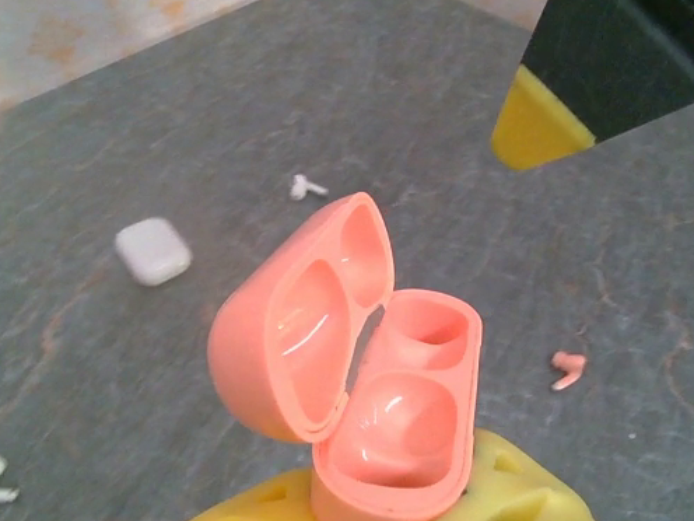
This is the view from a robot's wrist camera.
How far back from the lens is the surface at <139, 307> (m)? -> 0.414 meters
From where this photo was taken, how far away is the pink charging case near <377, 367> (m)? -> 0.089 meters
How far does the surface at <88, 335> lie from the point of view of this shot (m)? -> 0.398 meters
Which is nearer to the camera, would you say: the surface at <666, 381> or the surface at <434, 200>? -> the surface at <666, 381>
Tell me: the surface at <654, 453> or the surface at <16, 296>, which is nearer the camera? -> the surface at <654, 453>
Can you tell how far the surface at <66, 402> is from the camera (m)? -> 0.364 meters
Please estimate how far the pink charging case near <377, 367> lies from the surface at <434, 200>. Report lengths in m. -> 0.421 meters
